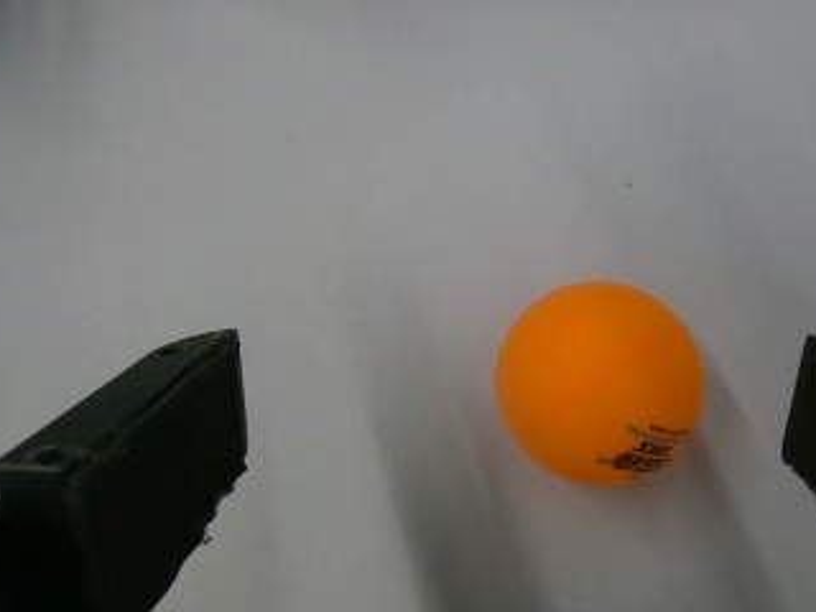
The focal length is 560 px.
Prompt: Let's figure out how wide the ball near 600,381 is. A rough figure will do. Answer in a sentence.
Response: The ball near 600,381 is approximately 4 centimeters in width.

